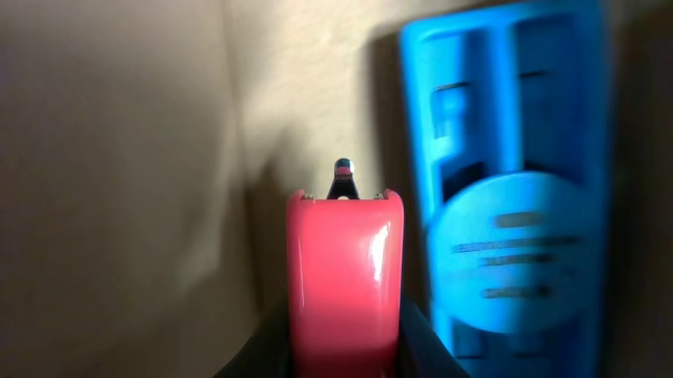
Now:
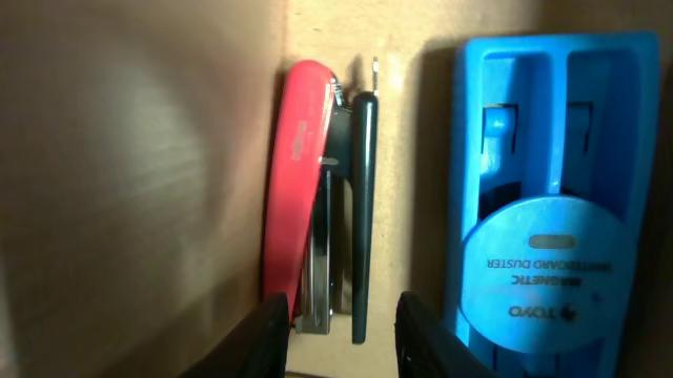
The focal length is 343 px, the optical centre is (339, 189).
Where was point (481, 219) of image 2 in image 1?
[443, 205]
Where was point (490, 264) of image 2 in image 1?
[457, 249]
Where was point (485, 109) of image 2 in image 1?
[438, 92]
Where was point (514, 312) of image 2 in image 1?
[488, 294]
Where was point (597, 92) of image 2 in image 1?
[546, 61]
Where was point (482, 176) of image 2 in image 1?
[442, 161]
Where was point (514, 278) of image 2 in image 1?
[483, 261]
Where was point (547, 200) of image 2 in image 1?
[506, 178]
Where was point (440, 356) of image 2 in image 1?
on the gripper
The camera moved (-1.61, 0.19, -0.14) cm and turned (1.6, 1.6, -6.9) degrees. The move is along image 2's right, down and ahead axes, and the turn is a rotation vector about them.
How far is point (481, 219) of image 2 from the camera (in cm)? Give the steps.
Match in image 1: (443, 205)
Lens distortion: small
With the camera's turn undone = (443, 205) rotated by (-1.6, -1.6, 6.9) degrees = (430, 226)
Parallax in x = 430 - 481 = -51 px
Pixels from centre = 430 - 339 = 91 px
Depth = (focal length × move right - pixels from centre × move ahead) / parallax = (343 × (-1.61) - 91 × (-0.14)) / (-51) = (-552.23 - (-12.74)) / (-51) = -539.49 / (-51) = 10.6 cm
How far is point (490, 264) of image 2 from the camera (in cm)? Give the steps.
Match in image 1: (457, 249)
Lens distortion: small
With the camera's turn undone = (457, 249) rotated by (-1.6, -1.6, 6.9) degrees = (438, 271)
Parallax in x = 438 - 490 = -52 px
Pixels from centre = 438 - 339 = 99 px
Depth = (focal length × move right - pixels from centre × move ahead) / parallax = (343 × (-1.61) - 99 × (-0.14)) / (-52) = (-552.23 - (-13.86)) / (-52) = -538.37 / (-52) = 10.4 cm
